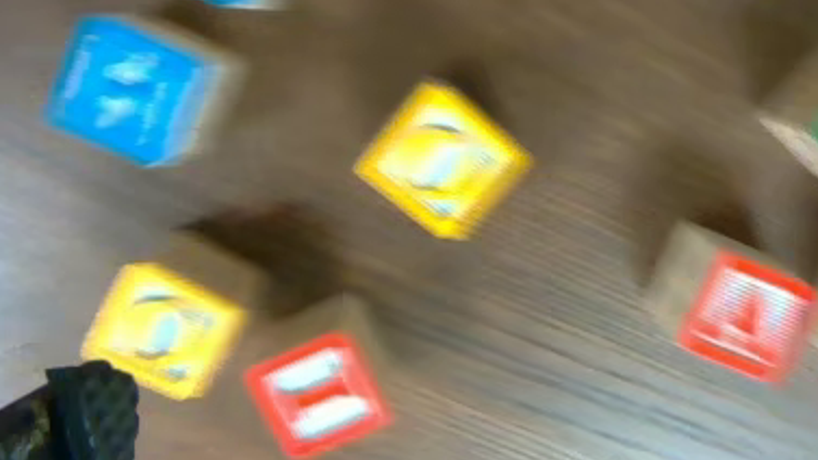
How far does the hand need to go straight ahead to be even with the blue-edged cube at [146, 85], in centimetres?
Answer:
9.3 centimeters
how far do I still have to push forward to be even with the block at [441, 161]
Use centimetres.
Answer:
9.2 centimeters
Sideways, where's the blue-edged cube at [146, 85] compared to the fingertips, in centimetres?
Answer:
8.3 centimeters to the left
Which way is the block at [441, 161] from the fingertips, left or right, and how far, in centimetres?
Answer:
1.0 centimeters to the left
